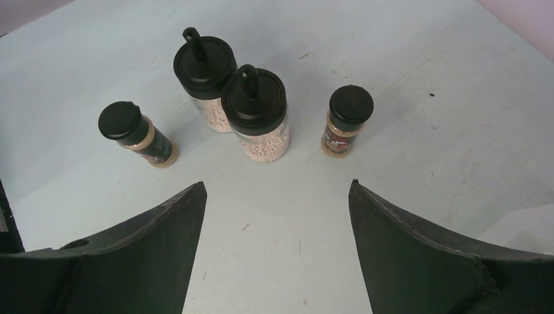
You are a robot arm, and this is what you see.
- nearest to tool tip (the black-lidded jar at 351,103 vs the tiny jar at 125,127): black-lidded jar
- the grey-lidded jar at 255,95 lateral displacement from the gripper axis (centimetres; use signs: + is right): -2.0
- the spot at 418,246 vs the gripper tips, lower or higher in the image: lower
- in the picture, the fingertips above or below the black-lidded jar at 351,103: below
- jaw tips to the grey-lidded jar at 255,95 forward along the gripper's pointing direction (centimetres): 12.3
